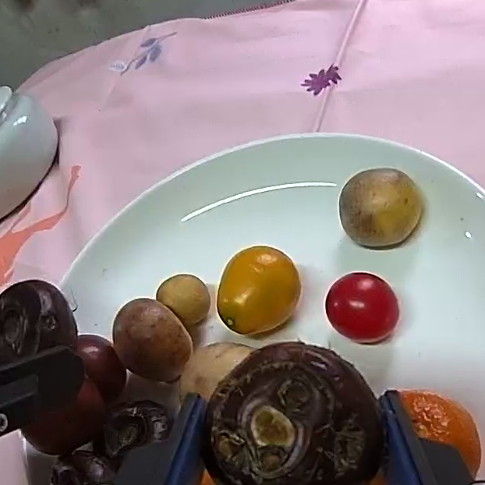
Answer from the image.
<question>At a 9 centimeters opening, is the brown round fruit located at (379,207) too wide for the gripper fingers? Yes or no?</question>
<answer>No</answer>
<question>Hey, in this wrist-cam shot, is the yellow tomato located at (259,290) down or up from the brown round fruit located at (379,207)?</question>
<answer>Down</answer>
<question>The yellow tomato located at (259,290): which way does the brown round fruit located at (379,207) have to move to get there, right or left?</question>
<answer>Left</answer>
